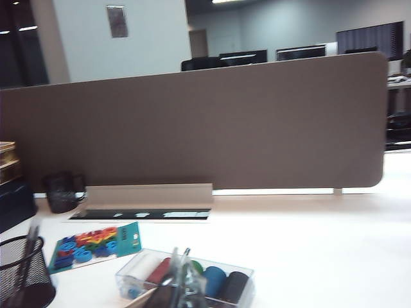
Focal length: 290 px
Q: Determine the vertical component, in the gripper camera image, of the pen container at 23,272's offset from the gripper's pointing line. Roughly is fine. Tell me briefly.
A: It's 29 centimeters down.
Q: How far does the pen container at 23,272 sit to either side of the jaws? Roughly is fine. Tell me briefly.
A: 27 centimeters to the left or so.
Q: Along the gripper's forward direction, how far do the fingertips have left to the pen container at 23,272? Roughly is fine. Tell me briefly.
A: Around 21 centimeters forward.
